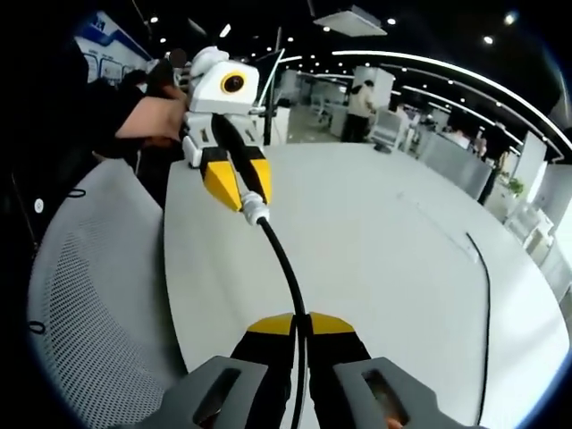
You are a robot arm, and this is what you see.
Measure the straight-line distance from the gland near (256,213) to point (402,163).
88.2 centimetres.
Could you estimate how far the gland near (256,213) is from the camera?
14.9 centimetres.
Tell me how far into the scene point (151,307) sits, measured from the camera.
18.2 centimetres.
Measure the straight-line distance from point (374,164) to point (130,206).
76.0 centimetres.
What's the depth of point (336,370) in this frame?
5.0 centimetres.
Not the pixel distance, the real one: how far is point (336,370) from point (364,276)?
23.6 centimetres.
